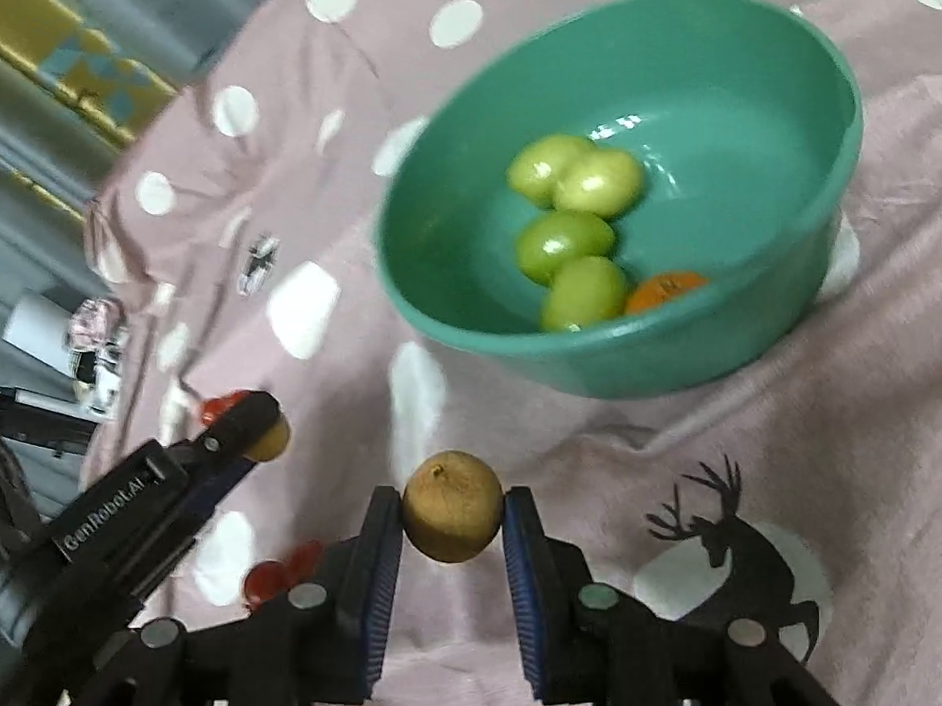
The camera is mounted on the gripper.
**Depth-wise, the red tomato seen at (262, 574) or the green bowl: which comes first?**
The green bowl is in front.

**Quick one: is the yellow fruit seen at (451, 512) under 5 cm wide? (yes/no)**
yes

